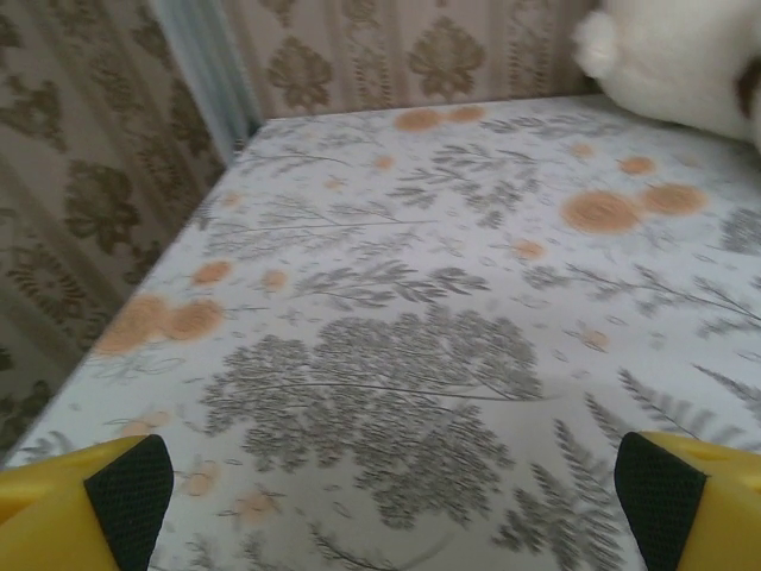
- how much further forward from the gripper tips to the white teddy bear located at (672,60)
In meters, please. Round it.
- 0.22 meters or so.
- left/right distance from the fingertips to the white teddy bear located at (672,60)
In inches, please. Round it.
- Best guess: 6 inches to the right.
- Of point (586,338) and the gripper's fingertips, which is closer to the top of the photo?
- Point (586,338) is closer to the top edge than the gripper's fingertips.
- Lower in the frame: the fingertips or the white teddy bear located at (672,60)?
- In the frame, the fingertips appear lower than the white teddy bear located at (672,60).
